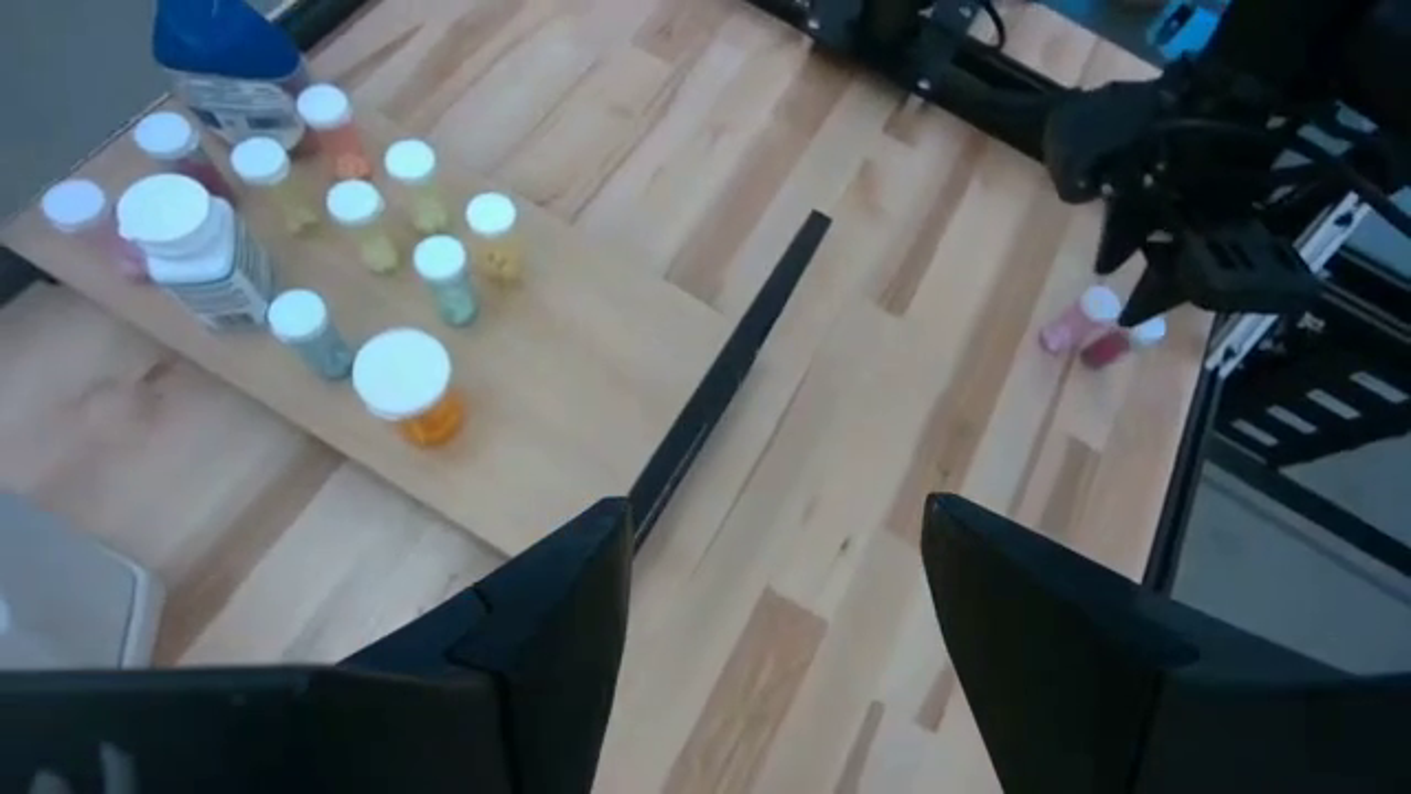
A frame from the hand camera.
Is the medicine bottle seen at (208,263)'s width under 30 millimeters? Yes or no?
no

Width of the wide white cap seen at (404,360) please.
45 millimeters

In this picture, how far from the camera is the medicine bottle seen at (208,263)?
355 millimeters

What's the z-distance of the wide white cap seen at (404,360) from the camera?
349 millimeters

